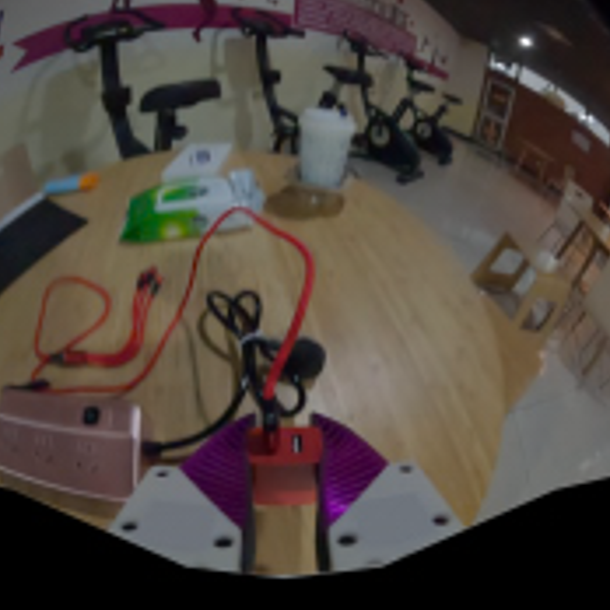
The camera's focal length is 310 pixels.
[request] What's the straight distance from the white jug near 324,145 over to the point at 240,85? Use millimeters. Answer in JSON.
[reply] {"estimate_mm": 2112}
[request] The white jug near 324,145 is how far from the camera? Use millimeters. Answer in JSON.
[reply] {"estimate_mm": 412}
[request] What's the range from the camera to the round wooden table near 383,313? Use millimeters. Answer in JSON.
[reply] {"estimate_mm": 342}
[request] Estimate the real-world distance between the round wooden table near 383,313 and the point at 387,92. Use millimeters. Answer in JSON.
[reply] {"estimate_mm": 4156}
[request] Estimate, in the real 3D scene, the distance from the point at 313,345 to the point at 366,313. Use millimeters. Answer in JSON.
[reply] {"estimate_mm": 104}
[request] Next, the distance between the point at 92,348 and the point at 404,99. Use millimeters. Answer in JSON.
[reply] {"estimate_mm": 3185}
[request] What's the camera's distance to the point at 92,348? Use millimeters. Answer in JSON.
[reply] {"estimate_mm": 254}
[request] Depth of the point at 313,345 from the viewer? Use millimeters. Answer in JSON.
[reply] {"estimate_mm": 257}
